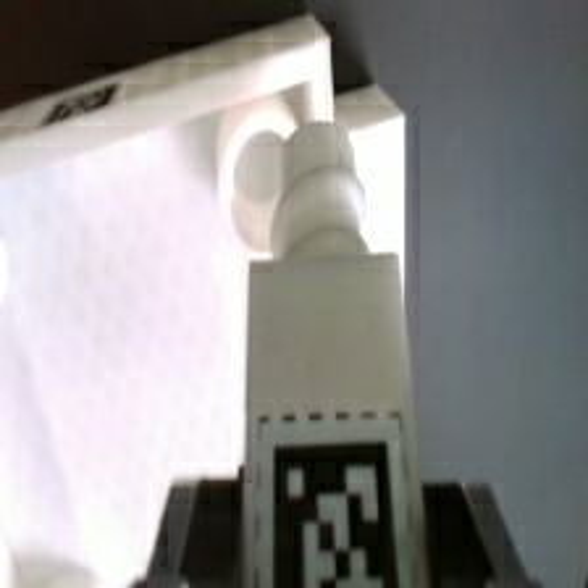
Which is closer to the camera if you compare the surface at (279,51) and the surface at (334,82)?
surface at (279,51)
Which would the camera see as farther away: the surface at (513,114) or the surface at (510,497)?
surface at (510,497)
From where this photo was taken, how far away is the surface at (526,98)? Give it in cm.
18.3
Where along the depth axis is the surface at (164,261), counting from the camera? Give it in cm.
16.9
Q: distance between the surface at (510,497) and the surface at (279,51)? Give it in cm.
20.9
